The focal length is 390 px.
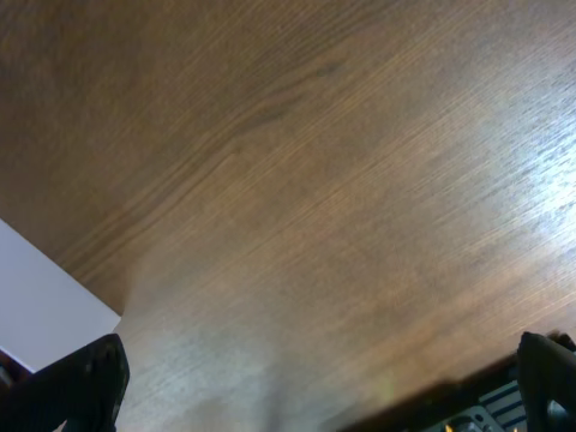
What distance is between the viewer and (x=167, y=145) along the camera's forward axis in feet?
1.037

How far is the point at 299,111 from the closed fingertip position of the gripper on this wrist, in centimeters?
22.8

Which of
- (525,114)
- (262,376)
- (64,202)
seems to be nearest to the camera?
(525,114)

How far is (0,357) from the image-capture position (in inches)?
16.02

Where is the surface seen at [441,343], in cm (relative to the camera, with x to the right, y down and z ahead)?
(14.8, 12.3, 36.5)

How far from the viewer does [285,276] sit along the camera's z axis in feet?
1.161

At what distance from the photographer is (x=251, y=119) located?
0.299 metres

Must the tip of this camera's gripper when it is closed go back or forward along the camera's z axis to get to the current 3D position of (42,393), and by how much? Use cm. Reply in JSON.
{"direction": "back", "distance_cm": 2.4}

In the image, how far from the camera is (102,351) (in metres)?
0.088

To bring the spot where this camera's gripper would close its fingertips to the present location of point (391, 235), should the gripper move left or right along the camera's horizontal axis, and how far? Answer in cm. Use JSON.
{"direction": "right", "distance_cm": 8.2}

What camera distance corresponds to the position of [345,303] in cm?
35.8

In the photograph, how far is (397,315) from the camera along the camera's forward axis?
357mm

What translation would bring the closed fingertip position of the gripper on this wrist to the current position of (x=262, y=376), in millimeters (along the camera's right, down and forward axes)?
(-32, 132, 313)

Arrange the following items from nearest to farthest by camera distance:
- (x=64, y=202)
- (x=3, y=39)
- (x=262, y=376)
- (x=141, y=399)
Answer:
(x=3, y=39) < (x=64, y=202) < (x=262, y=376) < (x=141, y=399)

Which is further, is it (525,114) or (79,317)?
(79,317)

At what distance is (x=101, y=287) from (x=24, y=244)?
0.075 meters

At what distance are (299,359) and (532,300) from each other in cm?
22.6

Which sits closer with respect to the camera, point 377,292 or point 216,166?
point 216,166

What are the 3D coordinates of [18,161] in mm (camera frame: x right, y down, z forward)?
(-224, -46, 338)

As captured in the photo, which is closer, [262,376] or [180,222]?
[180,222]

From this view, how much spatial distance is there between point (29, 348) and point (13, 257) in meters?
0.085

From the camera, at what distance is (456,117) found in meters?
0.280

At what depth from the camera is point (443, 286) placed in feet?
1.113

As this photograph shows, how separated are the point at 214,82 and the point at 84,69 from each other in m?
0.098

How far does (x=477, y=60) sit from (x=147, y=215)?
11.32 inches

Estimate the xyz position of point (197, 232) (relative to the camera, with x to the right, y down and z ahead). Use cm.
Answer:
(-7.8, 1.4, 34.5)

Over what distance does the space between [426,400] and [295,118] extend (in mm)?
317
